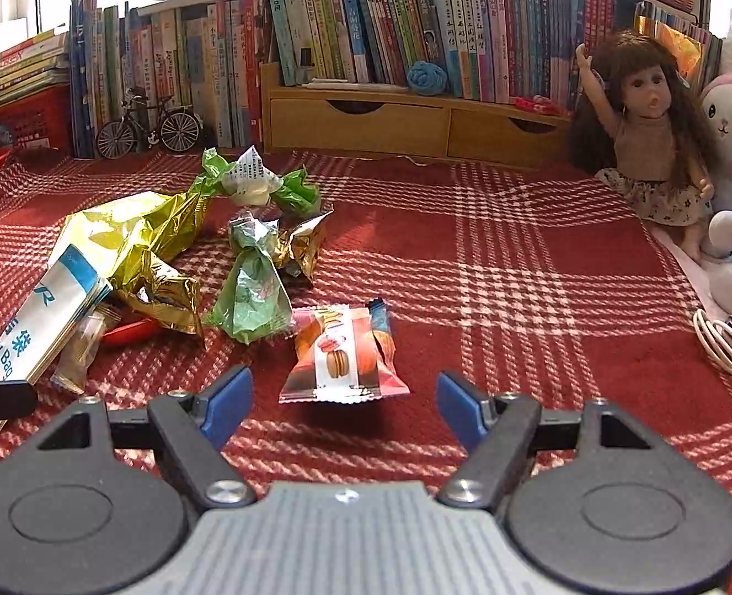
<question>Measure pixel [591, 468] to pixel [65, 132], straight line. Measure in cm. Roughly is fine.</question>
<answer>77 cm</answer>
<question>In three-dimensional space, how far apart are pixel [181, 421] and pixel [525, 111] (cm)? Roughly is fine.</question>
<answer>54 cm</answer>
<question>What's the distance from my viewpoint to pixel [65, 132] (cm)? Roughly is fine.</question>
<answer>52 cm</answer>
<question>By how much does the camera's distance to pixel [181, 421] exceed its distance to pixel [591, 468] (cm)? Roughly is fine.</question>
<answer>2 cm</answer>
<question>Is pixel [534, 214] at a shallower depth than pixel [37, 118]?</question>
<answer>yes</answer>
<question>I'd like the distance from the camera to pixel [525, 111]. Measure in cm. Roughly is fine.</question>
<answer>47 cm</answer>
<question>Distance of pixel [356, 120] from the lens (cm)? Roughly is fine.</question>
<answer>50 cm</answer>
